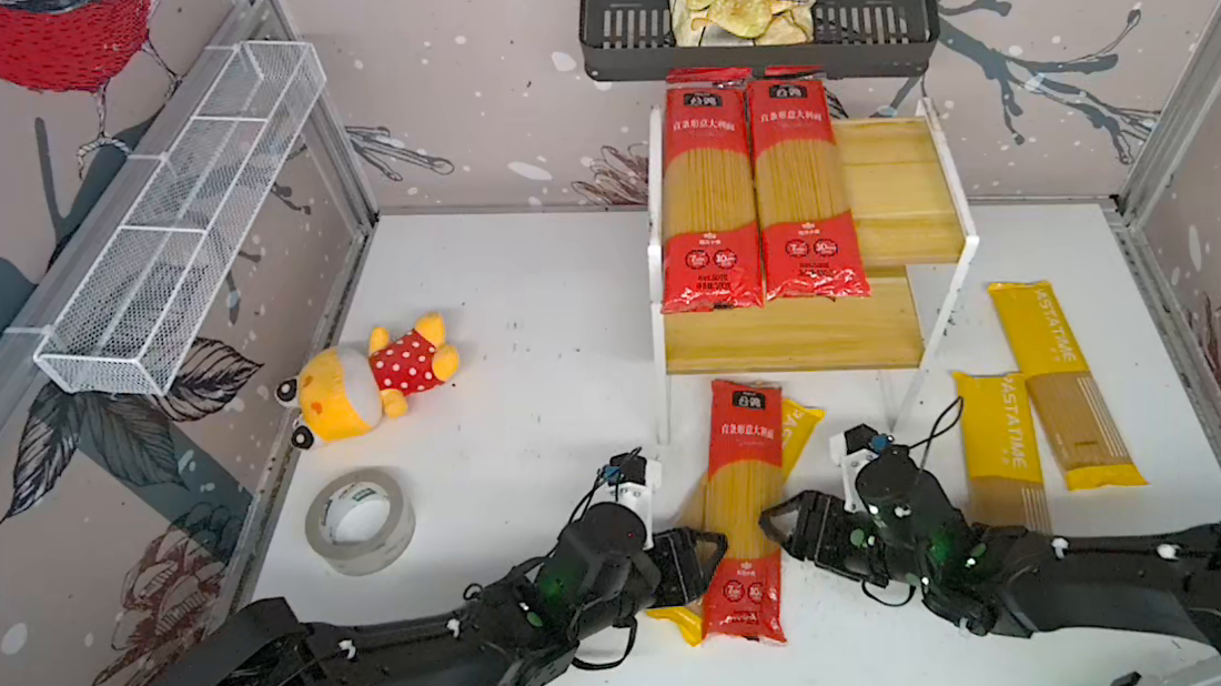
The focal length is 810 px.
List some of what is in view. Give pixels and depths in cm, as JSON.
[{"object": "clear tape roll", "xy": [362, 518], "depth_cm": 91.1}, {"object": "black hanging wire basket", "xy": [875, 17], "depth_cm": 96.3}, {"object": "yellow plush toy", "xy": [339, 391], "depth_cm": 94.5}]
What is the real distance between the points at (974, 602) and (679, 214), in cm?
40.8
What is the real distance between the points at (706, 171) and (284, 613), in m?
0.485
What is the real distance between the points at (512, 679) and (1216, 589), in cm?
48.0
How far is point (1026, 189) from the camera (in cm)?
125.4
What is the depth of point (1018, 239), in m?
1.239
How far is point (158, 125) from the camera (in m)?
0.816
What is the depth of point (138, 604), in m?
0.795
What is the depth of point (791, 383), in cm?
102.1
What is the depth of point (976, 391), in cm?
100.9
